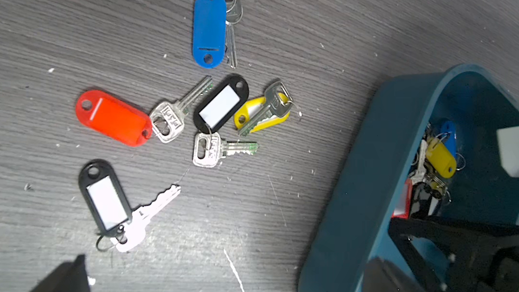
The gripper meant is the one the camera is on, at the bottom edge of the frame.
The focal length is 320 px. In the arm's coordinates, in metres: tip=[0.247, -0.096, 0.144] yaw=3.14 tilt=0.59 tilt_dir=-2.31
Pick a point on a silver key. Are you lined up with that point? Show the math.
Silver key: pixel (167, 118)
Going straight down, the gripper lands at: (136, 171)
Offset right in the picture ≈ 0.021 m
Offset up in the picture ≈ 0.033 m
Picture right, in the arm's axes = (cos(yaw), sin(yaw)) = (cos(3.14), sin(3.14)) = (-1.000, 0.002)
Picture up, in the arm's axes = (-sin(yaw), cos(yaw)) = (-0.002, -1.000)
Move = offset right · picture right + offset up · picture up = 0.021 · (-1.000, 0.002) + 0.033 · (-0.002, -1.000) = (-0.021, -0.033) m
New position = tip + move = (0.247, -0.096) + (-0.021, -0.033) = (0.226, -0.129) m
Length of the move = √((-0.021)² + (-0.033)²) = 0.039 m
Lined up (within 0.02 m)? 0.039 ≥ 0.02, so no
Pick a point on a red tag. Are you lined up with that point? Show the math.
Red tag: pixel (102, 112)
Going straight down, the gripper lands at: (136, 171)
Offset right in the picture ≈ -0.021 m
Offset up in the picture ≈ 0.039 m
Picture right, in the arm's axes = (cos(yaw), sin(yaw)) = (cos(3.14), sin(3.14)) = (-1.000, 0.002)
Picture up, in the arm's axes = (-sin(yaw), cos(yaw)) = (-0.002, -1.000)
Move = offset right · picture right + offset up · picture up = -0.021 · (-1.000, 0.002) + 0.039 · (-0.002, -1.000) = (0.021, -0.039) m
New position = tip + move = (0.247, -0.096) + (0.021, -0.039) = (0.268, -0.135) m
Length of the move = √(0.021² + (-0.039)²) = 0.044 m
Lined up (within 0.02 m)? 0.044 ≥ 0.02, so no
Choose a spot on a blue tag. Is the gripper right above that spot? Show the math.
Blue tag: pixel (209, 29)
Going straight down, the gripper lands at: (136, 171)
Offset right in the picture ≈ 0.049 m
Offset up in the picture ≈ 0.089 m
Picture right, in the arm's axes = (cos(yaw), sin(yaw)) = (cos(3.14), sin(3.14)) = (-1.000, 0.002)
Picture up, in the arm's axes = (-sin(yaw), cos(yaw)) = (-0.002, -1.000)
Move = offset right · picture right + offset up · picture up = 0.049 · (-1.000, 0.002) + 0.089 · (-0.002, -1.000) = (-0.049, -0.089) m
New position = tip + move = (0.247, -0.096) + (-0.049, -0.089) = (0.198, -0.185) m
Length of the move = √((-0.049)² + (-0.089)²) = 0.102 m
Lined up (within 0.02 m)? 0.102 ≥ 0.02, so no
